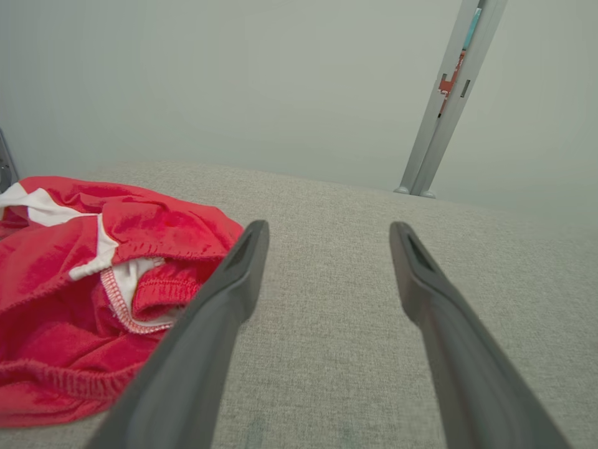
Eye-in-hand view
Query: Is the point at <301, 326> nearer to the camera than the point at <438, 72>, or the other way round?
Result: the point at <301, 326>
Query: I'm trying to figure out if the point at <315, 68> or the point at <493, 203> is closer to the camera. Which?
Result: the point at <315, 68>
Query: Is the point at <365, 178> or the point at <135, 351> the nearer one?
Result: the point at <135, 351>
